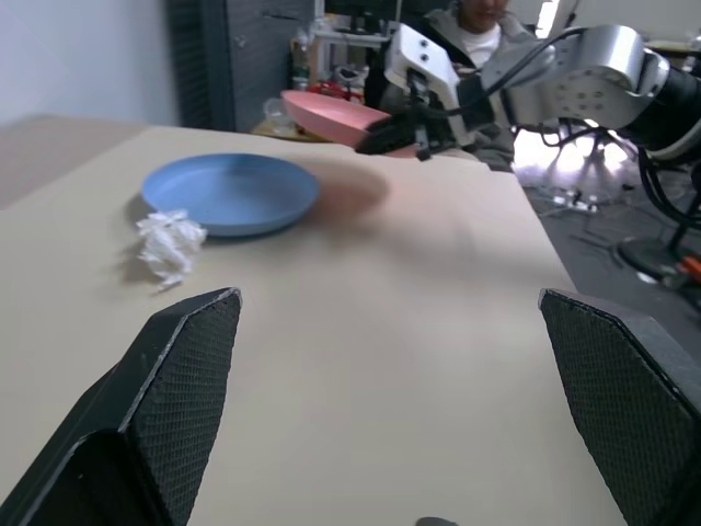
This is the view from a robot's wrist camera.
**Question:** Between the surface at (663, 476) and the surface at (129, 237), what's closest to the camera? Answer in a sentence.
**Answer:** The surface at (663, 476) is in front.

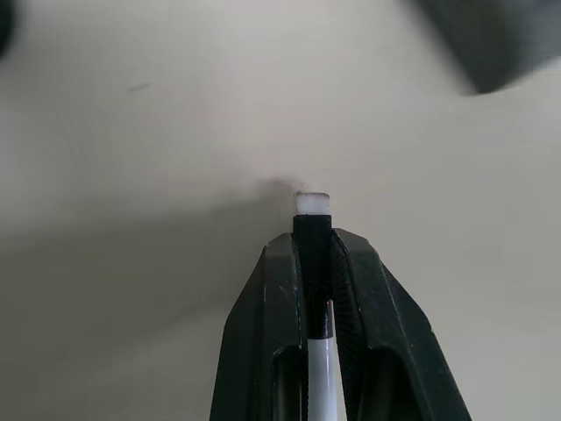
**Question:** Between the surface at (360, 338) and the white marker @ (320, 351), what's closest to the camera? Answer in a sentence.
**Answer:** The surface at (360, 338) is in front.

